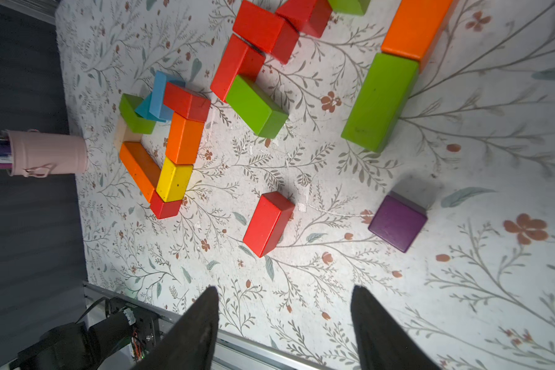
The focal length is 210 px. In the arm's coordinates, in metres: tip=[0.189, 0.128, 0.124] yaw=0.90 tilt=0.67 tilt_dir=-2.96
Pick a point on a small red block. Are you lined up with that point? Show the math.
Small red block: pixel (273, 210)
Where the gripper would land if it went straight down: (354, 234)
Offset right in the image ≈ -0.071 m
Offset up in the image ≈ 0.019 m
Image right, in the arm's axes = (cos(yaw), sin(yaw)) = (cos(0.90), sin(0.90)) = (0.622, 0.783)
Image up, in the arm's axes = (-sin(yaw), cos(yaw)) = (-0.783, 0.622)
Move = offset right × image right + offset up × image up = -0.071 × (0.622, 0.783) + 0.019 × (-0.783, 0.622) = (-0.059, -0.044) m
Target = tip + move = (0.189, 0.128) + (-0.059, -0.044) = (0.130, 0.084) m
Length of the move = √((-0.059)² + (-0.044)²) = 0.074 m
Lined up (within 0.02 m)? 0.074 ≥ 0.02, so no
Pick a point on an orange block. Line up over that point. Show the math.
Orange block: pixel (422, 16)
Where the gripper would land if it went straight down: (354, 234)
Offset right in the image ≈ 0.049 m
Offset up in the image ≈ 0.147 m
Image right, in the arm's axes = (cos(yaw), sin(yaw)) = (cos(0.90), sin(0.90)) = (0.622, 0.783)
Image up, in the arm's axes = (-sin(yaw), cos(yaw)) = (-0.783, 0.622)
Move = offset right × image right + offset up × image up = 0.049 × (0.622, 0.783) + 0.147 × (-0.783, 0.622) = (-0.085, 0.130) m
Target = tip + move = (0.189, 0.128) + (-0.085, 0.130) = (0.104, 0.258) m
Length of the move = √((-0.085)² + 0.130²) = 0.155 m
Lined up already (within 0.02 m)? 0.155 ≥ 0.02, so no
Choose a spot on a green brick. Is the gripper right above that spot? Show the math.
Green brick: pixel (253, 104)
Where the gripper would land if it went straight down: (354, 234)
Offset right in the image ≈ -0.092 m
Offset up in the image ≈ 0.116 m
Image right, in the arm's axes = (cos(yaw), sin(yaw)) = (cos(0.90), sin(0.90)) = (0.622, 0.783)
Image up, in the arm's axes = (-sin(yaw), cos(yaw)) = (-0.783, 0.622)
Move = offset right × image right + offset up × image up = -0.092 × (0.622, 0.783) + 0.116 × (-0.783, 0.622) = (-0.148, 0.000) m
Target = tip + move = (0.189, 0.128) + (-0.148, 0.000) = (0.041, 0.128) m
Length of the move = √((-0.148)² + 0.000²) = 0.148 m
Lined up (within 0.02 m)? 0.148 ≥ 0.02, so no
